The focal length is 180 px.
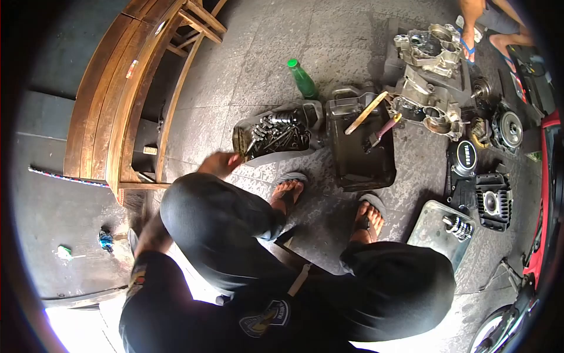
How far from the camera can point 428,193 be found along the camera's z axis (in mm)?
469

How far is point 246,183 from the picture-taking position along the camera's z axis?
2.275ft

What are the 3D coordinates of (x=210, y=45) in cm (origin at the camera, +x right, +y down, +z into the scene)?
(-50.4, -81.5, 83.5)

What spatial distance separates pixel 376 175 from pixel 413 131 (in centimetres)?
21.0

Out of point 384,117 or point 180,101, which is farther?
point 180,101

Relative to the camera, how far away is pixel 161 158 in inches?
26.91

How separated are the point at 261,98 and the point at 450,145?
74.4 centimetres

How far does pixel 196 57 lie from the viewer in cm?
87.8

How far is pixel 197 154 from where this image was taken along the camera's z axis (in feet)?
2.620

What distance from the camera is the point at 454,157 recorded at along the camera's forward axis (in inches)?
16.28

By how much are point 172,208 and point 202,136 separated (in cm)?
71.1

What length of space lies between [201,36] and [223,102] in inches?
18.23

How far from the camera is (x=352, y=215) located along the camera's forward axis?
56.1cm

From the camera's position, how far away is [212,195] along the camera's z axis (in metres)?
0.218

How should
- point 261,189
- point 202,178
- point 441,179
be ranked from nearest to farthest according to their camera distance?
1. point 202,178
2. point 441,179
3. point 261,189

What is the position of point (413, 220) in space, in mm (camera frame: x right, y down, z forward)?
(404, 148, 484)

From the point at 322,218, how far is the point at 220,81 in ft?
2.620

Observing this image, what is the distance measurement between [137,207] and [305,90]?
4.201 feet

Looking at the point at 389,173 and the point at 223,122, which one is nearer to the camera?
the point at 389,173

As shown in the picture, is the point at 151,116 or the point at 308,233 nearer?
the point at 308,233

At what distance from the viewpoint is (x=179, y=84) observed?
681mm

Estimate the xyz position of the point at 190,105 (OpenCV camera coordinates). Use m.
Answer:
(-0.558, -0.391, 0.842)

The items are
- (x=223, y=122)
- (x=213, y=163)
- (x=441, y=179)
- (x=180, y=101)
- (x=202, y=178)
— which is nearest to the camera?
(x=202, y=178)
